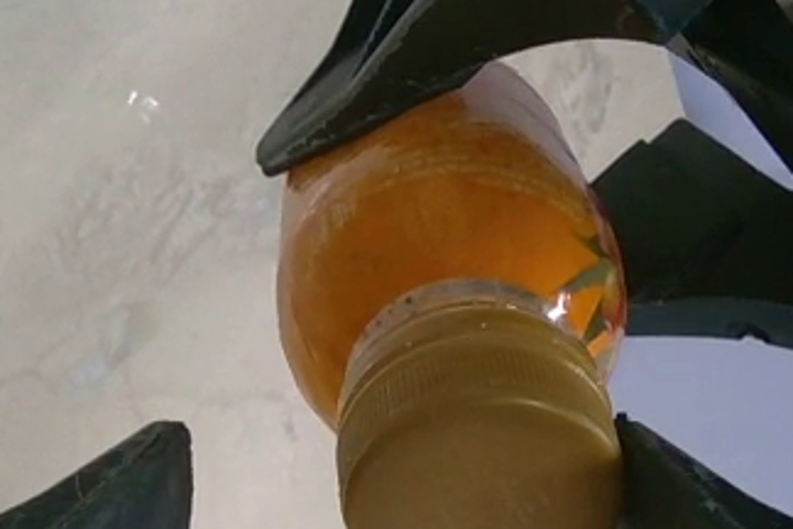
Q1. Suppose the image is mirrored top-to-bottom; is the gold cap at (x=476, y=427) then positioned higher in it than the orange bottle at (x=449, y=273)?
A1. yes

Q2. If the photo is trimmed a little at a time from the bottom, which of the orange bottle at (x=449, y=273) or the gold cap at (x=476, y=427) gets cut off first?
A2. the gold cap

